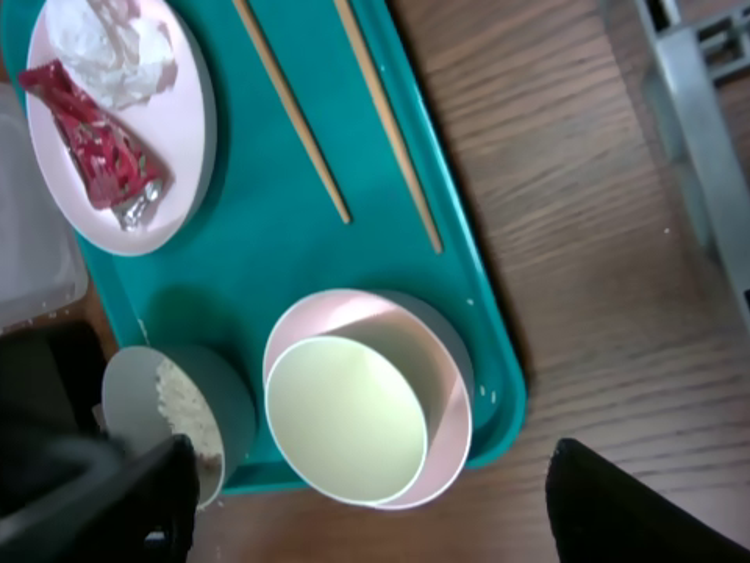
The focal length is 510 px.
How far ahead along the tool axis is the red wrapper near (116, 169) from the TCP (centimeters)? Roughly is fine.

27

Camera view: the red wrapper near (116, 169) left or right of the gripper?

left

